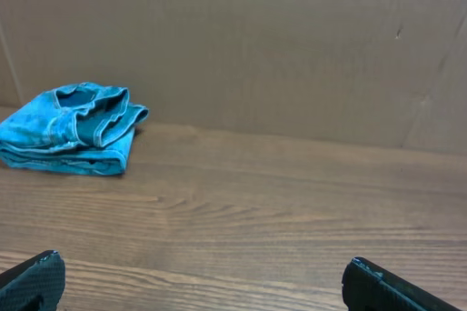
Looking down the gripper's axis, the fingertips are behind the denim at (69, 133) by 31 cm.
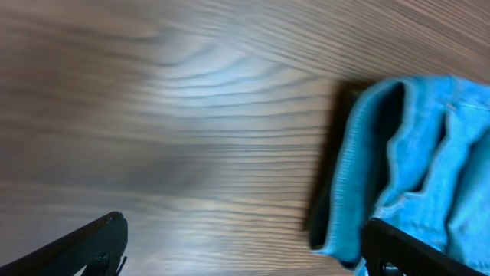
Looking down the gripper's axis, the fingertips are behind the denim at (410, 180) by 14 cm.
